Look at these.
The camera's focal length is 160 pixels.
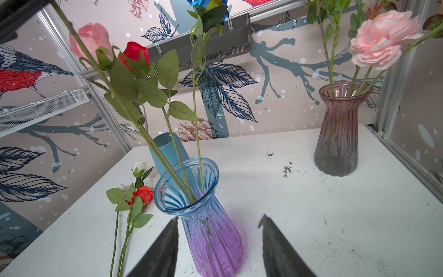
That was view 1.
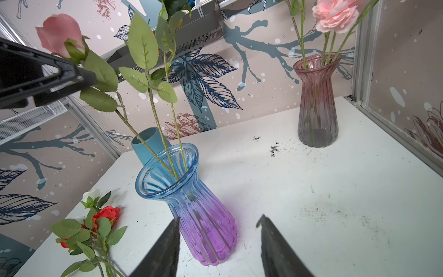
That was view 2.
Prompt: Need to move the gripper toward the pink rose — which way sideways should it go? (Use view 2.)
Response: Left.

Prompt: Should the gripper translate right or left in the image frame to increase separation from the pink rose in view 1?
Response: Left.

